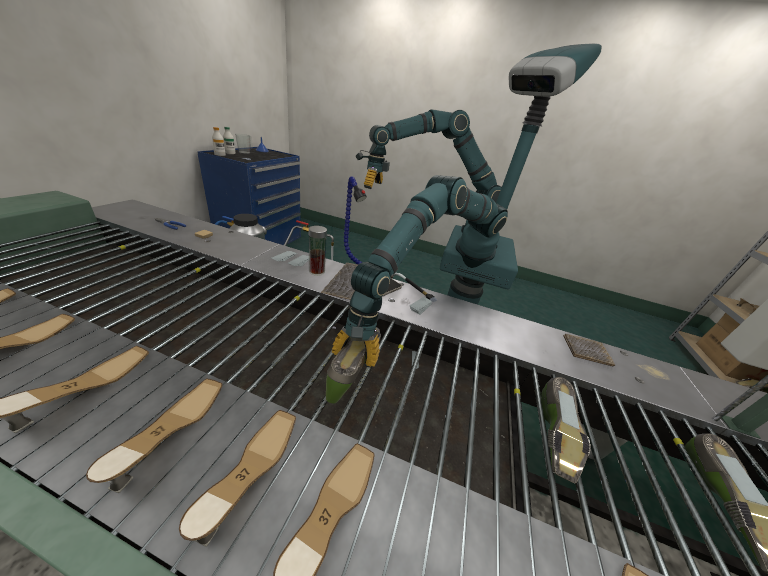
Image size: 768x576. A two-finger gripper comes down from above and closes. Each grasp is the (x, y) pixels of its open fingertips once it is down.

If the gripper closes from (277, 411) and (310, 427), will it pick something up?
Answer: No

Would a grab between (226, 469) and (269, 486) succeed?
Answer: Yes

